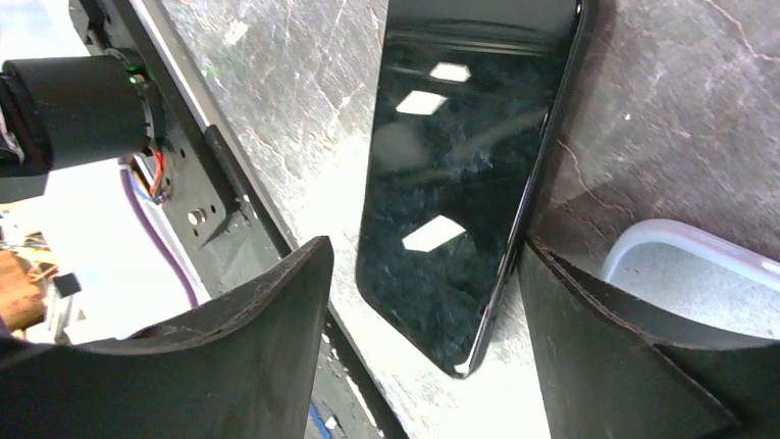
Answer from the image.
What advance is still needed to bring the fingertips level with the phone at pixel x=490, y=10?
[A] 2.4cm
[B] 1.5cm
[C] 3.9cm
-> C
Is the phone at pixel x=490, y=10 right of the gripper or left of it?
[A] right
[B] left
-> A
